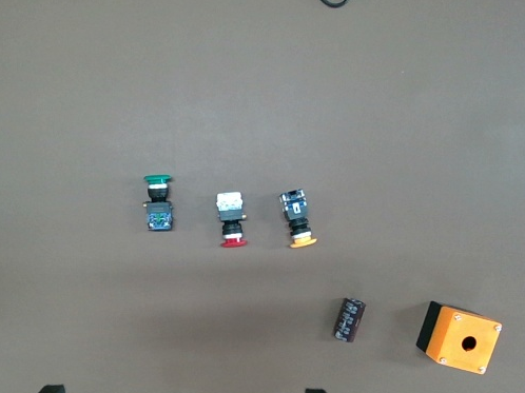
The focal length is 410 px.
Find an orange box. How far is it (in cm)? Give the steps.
Location: (458, 337)
Opposite edges: (448, 365), (467, 311)
Apparent size = sqrt((467 - 448)**2 + (365 - 311)**2) = 57 px
Real size ~ 8.0 cm
Distance from the camera = focal length * real size / apparent size = 410 * 8.0 / 57 = 57.5 cm
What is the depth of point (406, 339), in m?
0.631
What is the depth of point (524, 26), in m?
0.566
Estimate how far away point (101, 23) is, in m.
0.570
